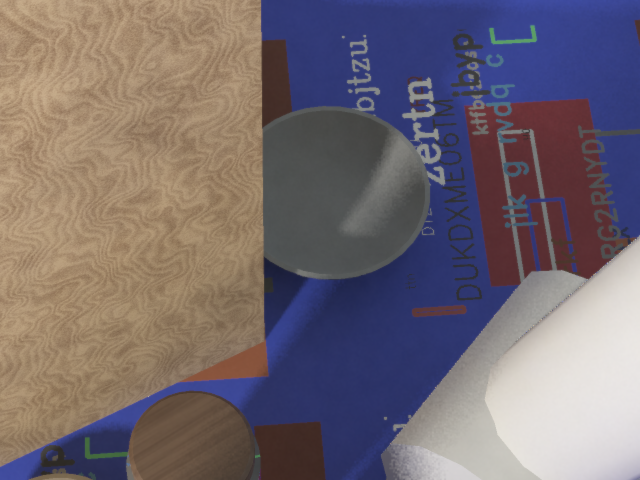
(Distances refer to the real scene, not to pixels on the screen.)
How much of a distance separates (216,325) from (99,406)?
0.08 meters

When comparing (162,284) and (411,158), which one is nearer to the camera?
(162,284)

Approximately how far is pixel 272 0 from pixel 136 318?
0.30 metres

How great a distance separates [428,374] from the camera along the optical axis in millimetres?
961

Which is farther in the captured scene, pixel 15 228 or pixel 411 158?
pixel 411 158

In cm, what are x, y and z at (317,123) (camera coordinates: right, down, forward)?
(-0.2, -7.0, 101.3)

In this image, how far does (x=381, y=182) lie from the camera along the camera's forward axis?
101.3 cm

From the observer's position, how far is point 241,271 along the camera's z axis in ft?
2.89

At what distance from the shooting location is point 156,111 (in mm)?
715

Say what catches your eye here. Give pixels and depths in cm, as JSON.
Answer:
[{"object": "bowl", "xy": [339, 192], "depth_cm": 101.3}]

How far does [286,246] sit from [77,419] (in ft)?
0.53

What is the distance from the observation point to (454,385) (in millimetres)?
785

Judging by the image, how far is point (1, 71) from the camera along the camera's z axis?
0.64 m

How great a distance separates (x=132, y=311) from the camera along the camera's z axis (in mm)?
855

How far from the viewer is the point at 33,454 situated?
3.059 ft

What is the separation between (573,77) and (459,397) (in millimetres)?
351

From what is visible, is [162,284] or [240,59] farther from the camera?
[162,284]

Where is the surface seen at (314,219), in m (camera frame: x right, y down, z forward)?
(-0.003, -0.012, 1.003)
